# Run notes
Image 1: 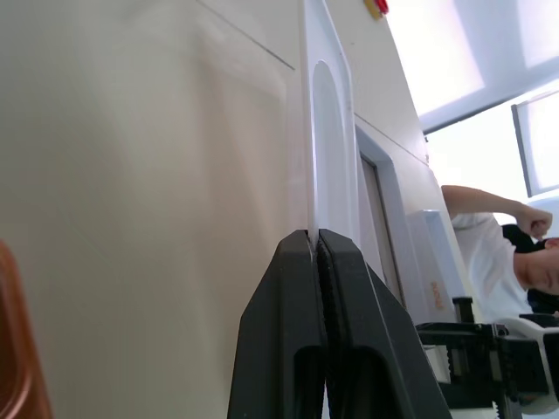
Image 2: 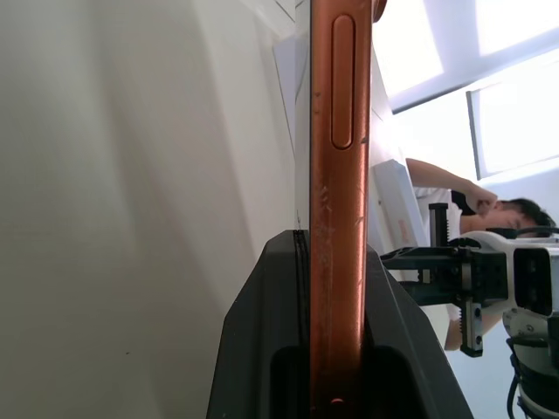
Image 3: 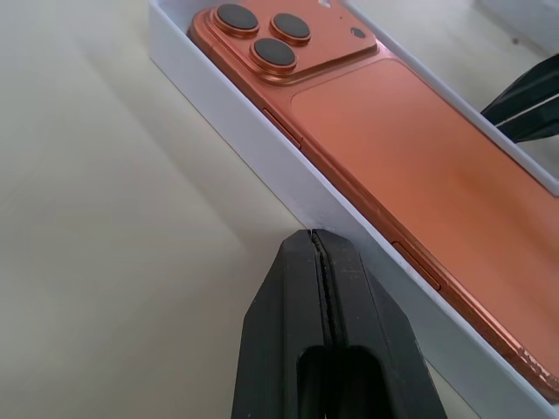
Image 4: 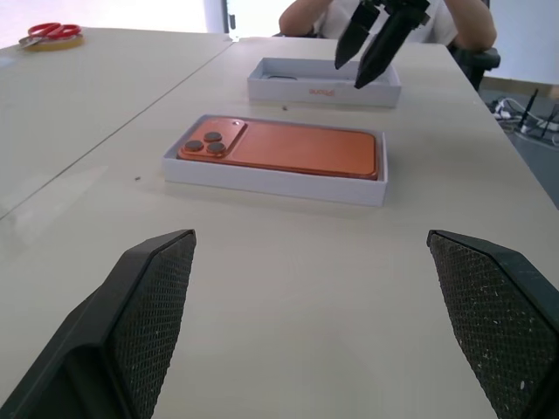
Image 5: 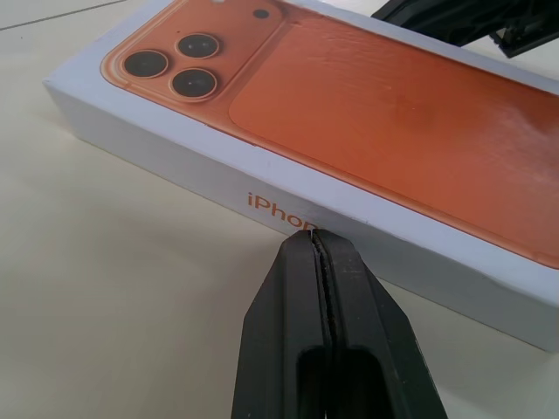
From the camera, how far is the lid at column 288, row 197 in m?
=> It's 0.089 m away.
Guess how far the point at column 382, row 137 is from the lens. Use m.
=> About 0.100 m.
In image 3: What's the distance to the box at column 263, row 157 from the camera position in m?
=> Around 0.102 m.
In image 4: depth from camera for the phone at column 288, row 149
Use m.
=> It's about 0.281 m away.
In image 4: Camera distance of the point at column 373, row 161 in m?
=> Its depth is about 0.263 m.
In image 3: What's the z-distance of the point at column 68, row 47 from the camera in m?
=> It's 0.112 m away.
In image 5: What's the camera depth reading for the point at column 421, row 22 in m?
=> Around 0.141 m.
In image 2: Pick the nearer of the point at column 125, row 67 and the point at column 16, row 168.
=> Going with the point at column 16, row 168.
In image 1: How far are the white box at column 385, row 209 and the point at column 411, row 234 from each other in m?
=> It's about 0.040 m.
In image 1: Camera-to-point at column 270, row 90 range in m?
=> 0.220 m from the camera.
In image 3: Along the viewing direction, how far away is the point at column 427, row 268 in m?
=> Its depth is about 0.087 m.
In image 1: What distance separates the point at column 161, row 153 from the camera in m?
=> It's about 0.132 m away.
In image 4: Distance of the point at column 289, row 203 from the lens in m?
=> The camera is 0.256 m from the point at column 289, row 203.
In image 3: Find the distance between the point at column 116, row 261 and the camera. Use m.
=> Looks like 0.084 m.
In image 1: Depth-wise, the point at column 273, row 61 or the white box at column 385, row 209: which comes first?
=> the point at column 273, row 61
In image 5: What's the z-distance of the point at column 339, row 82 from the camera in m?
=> The camera is 0.111 m from the point at column 339, row 82.
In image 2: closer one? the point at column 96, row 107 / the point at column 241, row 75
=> That would be the point at column 96, row 107.
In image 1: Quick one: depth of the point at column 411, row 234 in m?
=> 0.365 m.
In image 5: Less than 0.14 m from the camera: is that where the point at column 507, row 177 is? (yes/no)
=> yes
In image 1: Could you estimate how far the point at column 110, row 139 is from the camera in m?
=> Looks like 0.116 m.
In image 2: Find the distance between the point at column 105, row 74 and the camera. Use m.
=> That's 0.110 m.
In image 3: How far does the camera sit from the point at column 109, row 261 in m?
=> Somewhere near 0.084 m.
